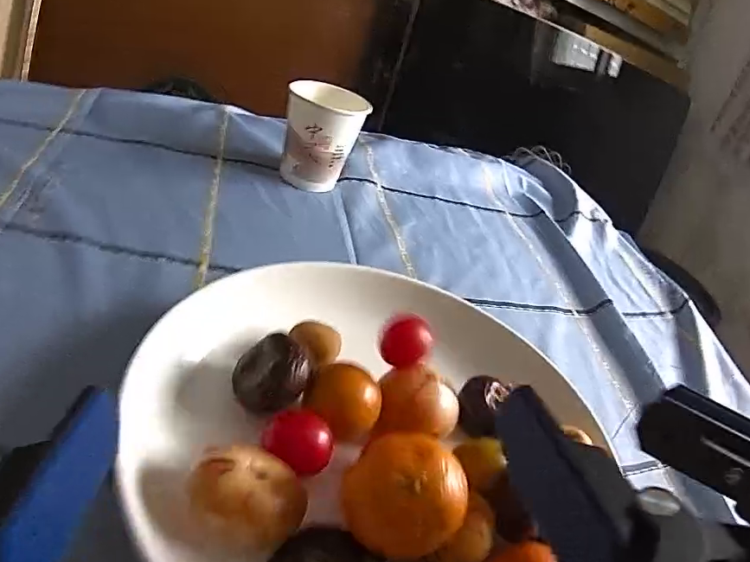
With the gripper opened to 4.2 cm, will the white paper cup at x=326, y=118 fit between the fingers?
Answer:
nope
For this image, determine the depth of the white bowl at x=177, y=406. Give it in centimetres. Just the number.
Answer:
22.9
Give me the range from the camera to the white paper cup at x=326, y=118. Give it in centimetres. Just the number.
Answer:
43.3
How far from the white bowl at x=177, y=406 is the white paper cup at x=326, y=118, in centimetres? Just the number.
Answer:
28.3
